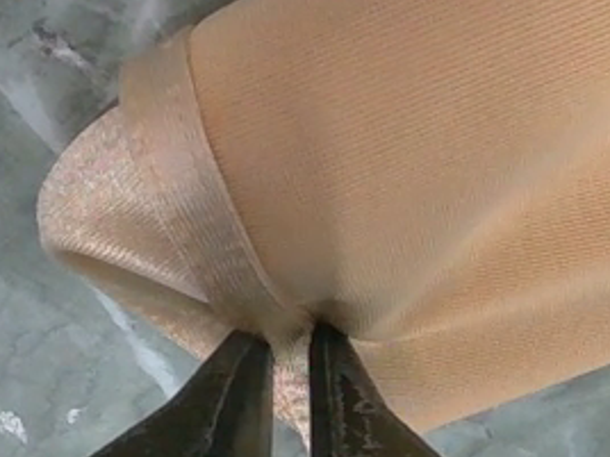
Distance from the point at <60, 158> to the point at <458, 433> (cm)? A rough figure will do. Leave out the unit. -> 9
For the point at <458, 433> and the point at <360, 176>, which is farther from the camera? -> point at <458, 433>
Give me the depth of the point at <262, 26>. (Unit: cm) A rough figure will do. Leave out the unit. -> 11
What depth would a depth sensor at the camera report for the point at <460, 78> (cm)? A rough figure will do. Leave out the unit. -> 11
